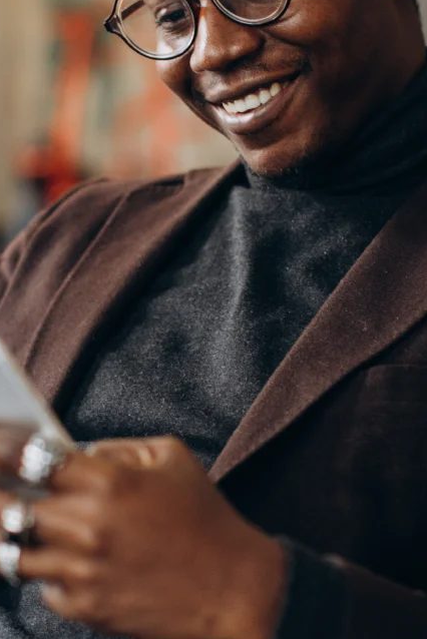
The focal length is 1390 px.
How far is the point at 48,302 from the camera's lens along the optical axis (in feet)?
4.58

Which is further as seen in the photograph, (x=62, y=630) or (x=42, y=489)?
(x=62, y=630)

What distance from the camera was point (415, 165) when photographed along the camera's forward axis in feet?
4.24

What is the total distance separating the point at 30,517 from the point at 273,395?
355 millimetres

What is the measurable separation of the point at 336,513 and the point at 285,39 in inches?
16.9

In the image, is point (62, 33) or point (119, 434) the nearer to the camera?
point (119, 434)

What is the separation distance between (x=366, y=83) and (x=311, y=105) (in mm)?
62

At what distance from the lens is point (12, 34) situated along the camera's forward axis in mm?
9971

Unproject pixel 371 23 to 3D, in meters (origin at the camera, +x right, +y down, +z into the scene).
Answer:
(0.14, -0.27, 1.27)

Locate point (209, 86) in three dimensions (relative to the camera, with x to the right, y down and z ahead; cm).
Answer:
(0, -21, 127)

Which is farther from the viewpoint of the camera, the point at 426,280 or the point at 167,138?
the point at 167,138

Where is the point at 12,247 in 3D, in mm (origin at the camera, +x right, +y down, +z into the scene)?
(-224, -80, 1533)

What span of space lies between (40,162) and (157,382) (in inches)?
273

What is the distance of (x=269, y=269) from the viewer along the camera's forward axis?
1.29 meters

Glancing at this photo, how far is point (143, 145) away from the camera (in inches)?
403

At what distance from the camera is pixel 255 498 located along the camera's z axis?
106 cm

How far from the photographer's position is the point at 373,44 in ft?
4.19

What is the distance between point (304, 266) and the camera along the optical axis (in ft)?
4.19

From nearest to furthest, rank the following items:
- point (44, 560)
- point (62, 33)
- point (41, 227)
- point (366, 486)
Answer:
1. point (44, 560)
2. point (366, 486)
3. point (41, 227)
4. point (62, 33)

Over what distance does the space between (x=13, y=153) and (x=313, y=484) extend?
9.17 metres

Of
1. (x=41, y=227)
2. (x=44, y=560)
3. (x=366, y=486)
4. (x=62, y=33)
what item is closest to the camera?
(x=44, y=560)

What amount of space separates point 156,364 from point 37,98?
914 centimetres

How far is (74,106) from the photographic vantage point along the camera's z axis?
10083mm
